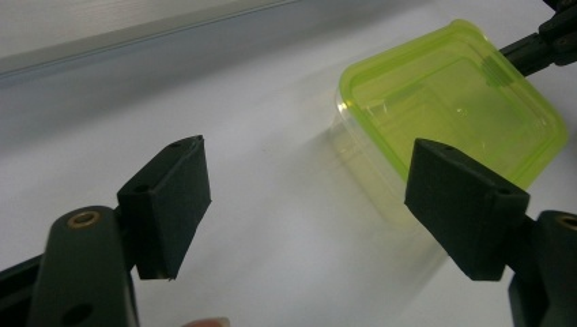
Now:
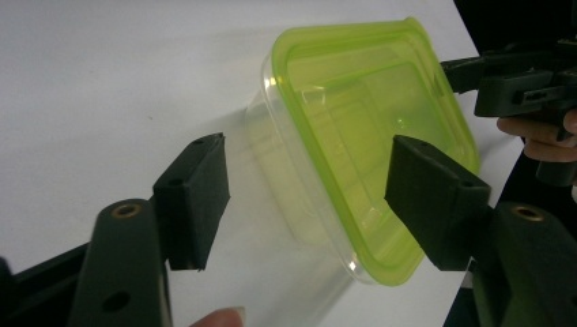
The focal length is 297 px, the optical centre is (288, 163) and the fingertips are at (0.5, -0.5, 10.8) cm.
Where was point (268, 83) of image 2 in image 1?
[341, 107]
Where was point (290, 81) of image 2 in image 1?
[356, 102]
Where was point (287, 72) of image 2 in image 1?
[353, 96]
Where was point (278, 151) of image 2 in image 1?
[360, 156]
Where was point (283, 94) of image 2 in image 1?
[353, 113]
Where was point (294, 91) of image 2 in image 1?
[361, 109]
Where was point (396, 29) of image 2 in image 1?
[445, 33]
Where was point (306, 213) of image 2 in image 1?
[394, 200]
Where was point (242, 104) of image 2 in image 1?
[326, 126]
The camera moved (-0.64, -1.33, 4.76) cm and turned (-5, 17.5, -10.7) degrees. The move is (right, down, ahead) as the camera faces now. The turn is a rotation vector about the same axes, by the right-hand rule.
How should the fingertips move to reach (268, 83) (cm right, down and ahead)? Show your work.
In image 1: (341, 107)
Lens distortion: small
Without the rotation = (341, 107) rotated by (5, -17.5, 10.7) degrees = (262, 83)
Shift in x = 262 - 268 = -6 px, too small to triangulate
Depth ≈ 11.0 cm
Right of the camera = (x - centre x) × depth / focal length = (268 - 288) × 11.0 / 297 = -0.7 cm
Down from the camera = (y - centre y) × depth / focal length = (83 - 163) × 11.0 / 297 = -3.0 cm
Offset = (right, down, depth) - fingertips = (-0.7, -3.0, 11.0) - (0.5, -0.5, 10.8) = (-1.2, -2.5, 0.2) cm
Between the fingers? no
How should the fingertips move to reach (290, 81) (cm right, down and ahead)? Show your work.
In image 1: (356, 102)
Lens distortion: small
Without the rotation = (356, 102) rotated by (5, -17.5, 10.7) degrees = (277, 82)
Shift in x = 277 - 290 = -13 px
Pixels from centre = 277 - 288 = -11 px
Depth = (focal length × move right - pixels from centre × move ahead) / shift = (297 × (-0.64) - (-11) × 4.76) / (-13) = (-190.08 - (-52.36)) / (-13) = -137.72 / (-13) = 10.6 cm
Right of the camera = (x - centre x) × depth / focal length = (290 - 288) × 10.6 / 297 = 0.1 cm
Down from the camera = (y - centre y) × depth / focal length = (81 - 163) × 10.6 / 297 = -2.9 cm
Offset = (right, down, depth) - fingertips = (0.1, -2.9, 10.6) - (0.5, -0.5, 10.8) = (-0.4, -2.4, -0.2) cm
Between the fingers? no
